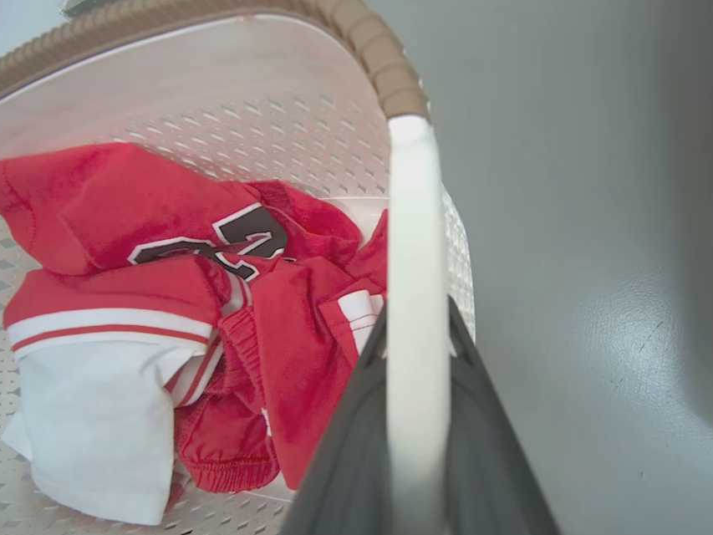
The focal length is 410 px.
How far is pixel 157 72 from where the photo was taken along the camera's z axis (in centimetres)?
16.4

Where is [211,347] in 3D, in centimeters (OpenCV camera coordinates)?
(-7.3, 4.1, 21.7)

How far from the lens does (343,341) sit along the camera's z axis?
198mm

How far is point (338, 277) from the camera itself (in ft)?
0.701

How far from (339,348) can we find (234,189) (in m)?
0.101

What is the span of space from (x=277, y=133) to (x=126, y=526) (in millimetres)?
213

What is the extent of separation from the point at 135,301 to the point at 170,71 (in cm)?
11.1

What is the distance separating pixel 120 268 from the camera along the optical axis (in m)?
0.220

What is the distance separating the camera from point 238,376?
0.212 m

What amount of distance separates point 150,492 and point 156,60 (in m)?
0.203

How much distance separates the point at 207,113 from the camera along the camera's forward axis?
18.1cm

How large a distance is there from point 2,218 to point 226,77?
0.170 m

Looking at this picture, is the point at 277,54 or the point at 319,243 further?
the point at 319,243

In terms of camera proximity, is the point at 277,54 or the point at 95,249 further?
the point at 95,249

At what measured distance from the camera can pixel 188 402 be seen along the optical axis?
0.222 metres

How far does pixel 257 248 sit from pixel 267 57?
4.26 inches

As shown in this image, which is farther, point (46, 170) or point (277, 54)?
point (46, 170)

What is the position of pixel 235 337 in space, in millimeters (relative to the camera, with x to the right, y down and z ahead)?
(-55, 32, 196)

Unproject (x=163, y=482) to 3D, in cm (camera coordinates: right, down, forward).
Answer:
(-9.9, 11.1, 21.9)

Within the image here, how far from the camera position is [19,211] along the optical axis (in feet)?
0.732

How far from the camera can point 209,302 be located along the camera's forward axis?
0.214 m
